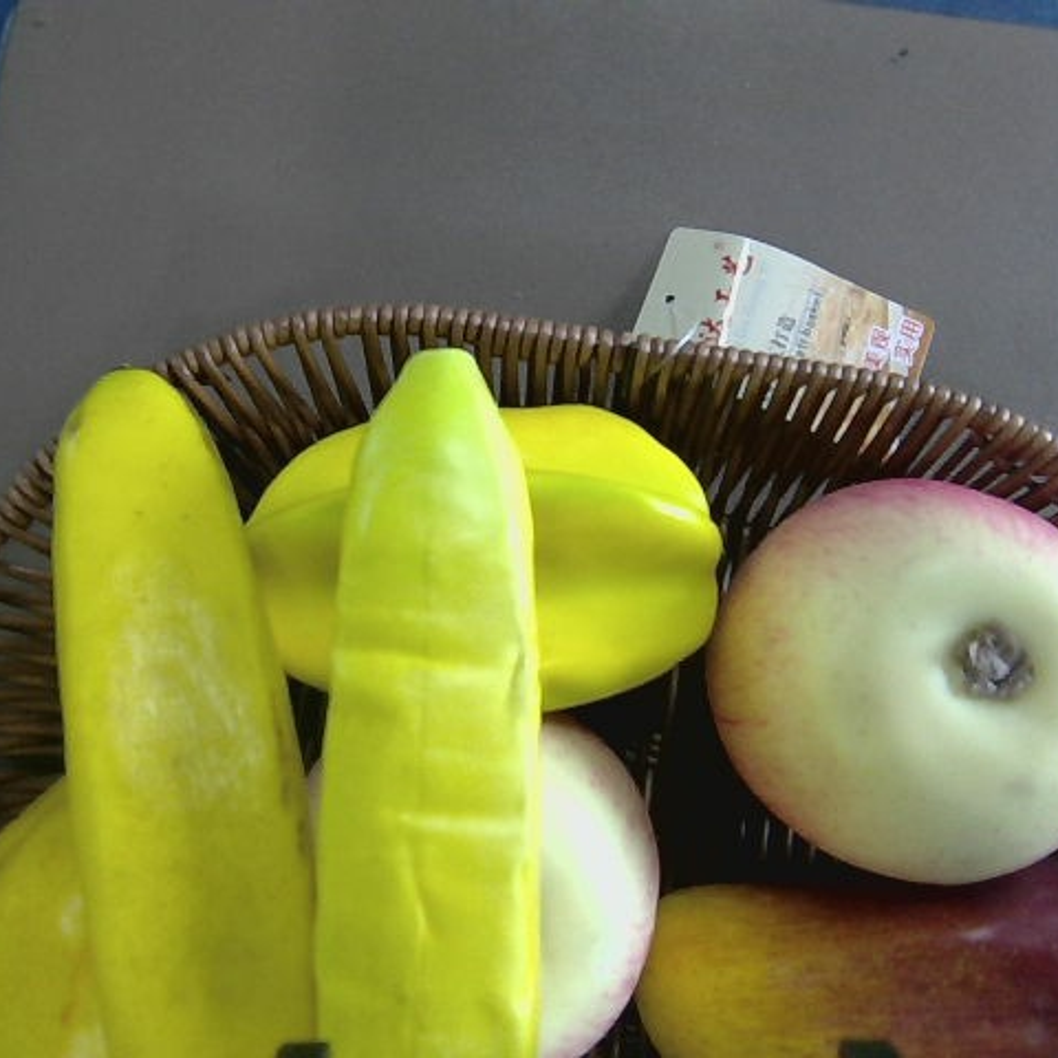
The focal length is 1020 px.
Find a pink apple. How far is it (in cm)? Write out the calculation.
Position in the image: (929, 662)
Opposite edges: (838, 857), (1013, 506)
Size in the image = sqrt((1013 - 838)^2 + (857 - 506)^2) = 392 px
True size ≈ 7.6 cm
Distance = focal length * true size / size in the image = 1020 * 7.6 / 392 = 19.8 cm
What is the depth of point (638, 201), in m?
0.270
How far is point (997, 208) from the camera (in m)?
0.267
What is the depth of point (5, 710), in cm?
24.2
